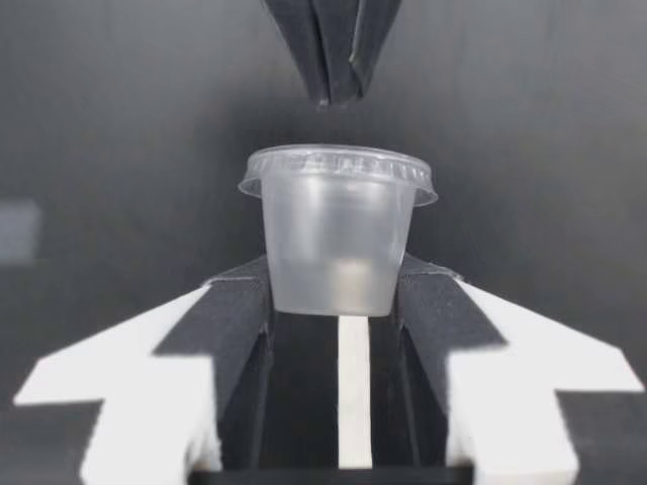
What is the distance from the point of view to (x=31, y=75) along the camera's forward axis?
216 mm

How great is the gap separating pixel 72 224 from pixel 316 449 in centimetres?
10.0

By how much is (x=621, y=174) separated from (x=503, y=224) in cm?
4.1

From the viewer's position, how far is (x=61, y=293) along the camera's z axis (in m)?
0.189

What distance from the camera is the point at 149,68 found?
216 millimetres

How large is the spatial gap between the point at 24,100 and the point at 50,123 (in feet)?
0.044

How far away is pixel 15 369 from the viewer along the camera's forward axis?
7.13 inches

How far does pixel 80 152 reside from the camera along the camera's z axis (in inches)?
8.10

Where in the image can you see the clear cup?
[339,237]

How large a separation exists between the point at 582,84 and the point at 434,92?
4.9 cm

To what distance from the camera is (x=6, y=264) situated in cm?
19.3

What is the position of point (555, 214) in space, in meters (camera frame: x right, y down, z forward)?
(0.064, -0.007, 0.195)

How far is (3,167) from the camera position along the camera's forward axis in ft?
0.670

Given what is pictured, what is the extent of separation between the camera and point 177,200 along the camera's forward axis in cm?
19.9

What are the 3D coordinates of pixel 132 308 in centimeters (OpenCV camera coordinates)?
(-6.1, 2.0, 18.7)
